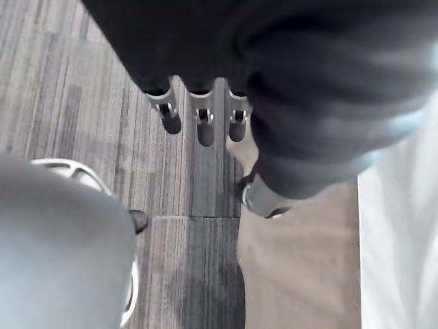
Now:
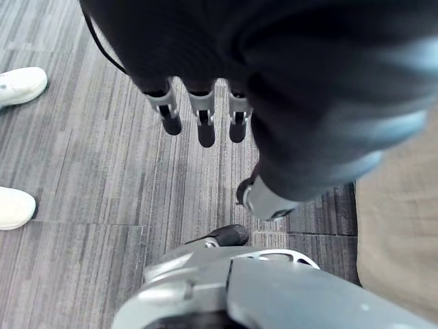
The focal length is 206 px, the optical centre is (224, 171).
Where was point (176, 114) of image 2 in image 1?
on the gripper
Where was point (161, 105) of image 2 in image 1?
on the gripper
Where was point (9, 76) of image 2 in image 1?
out of view
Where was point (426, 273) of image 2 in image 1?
[277, 255]
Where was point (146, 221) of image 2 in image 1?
hidden
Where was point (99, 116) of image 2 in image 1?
out of view
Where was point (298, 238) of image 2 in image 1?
[198, 222]
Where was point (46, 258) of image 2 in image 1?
out of view
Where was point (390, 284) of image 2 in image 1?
[255, 262]
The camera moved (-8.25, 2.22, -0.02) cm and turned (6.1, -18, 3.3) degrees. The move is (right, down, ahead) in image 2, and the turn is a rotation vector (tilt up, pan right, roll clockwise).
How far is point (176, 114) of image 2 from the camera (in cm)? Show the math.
In image 1: it moves with the camera, so can't triangulate
Depth by eye: about 16.7 cm
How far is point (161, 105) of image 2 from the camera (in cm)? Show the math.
In image 1: it moves with the camera, so can't triangulate
Depth by eye: about 14.6 cm
